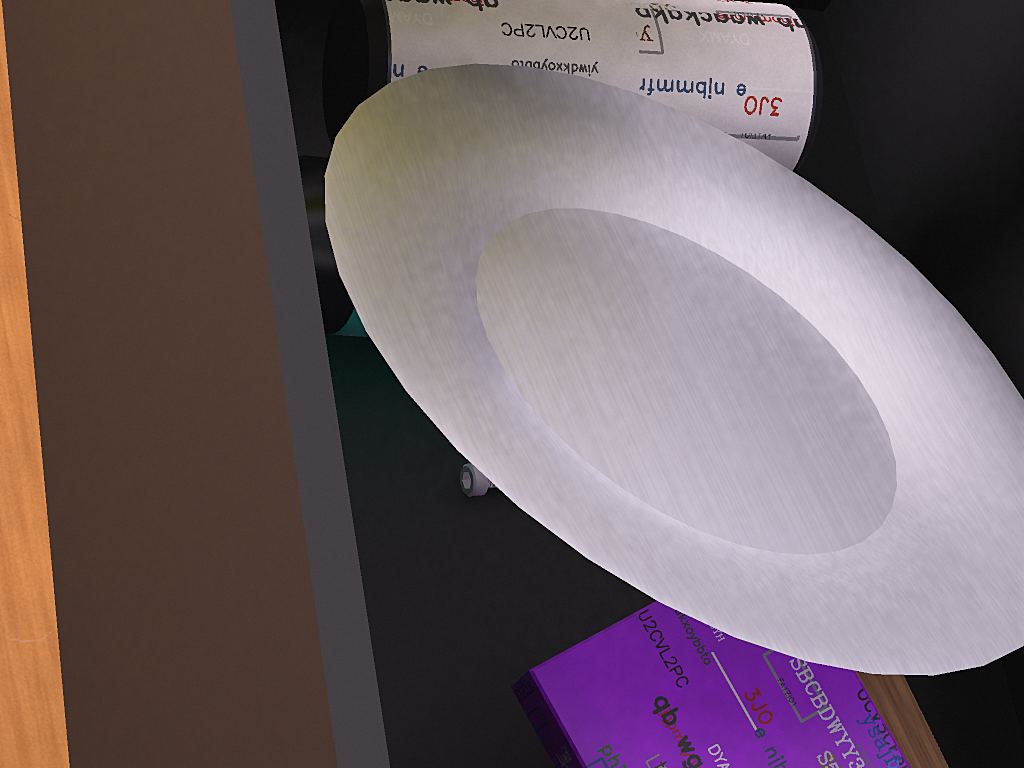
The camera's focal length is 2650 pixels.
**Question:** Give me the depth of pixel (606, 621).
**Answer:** About 74.9 cm.

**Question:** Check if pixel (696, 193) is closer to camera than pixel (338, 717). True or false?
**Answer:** False.

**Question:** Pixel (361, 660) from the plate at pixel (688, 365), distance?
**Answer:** About 17.2 cm.

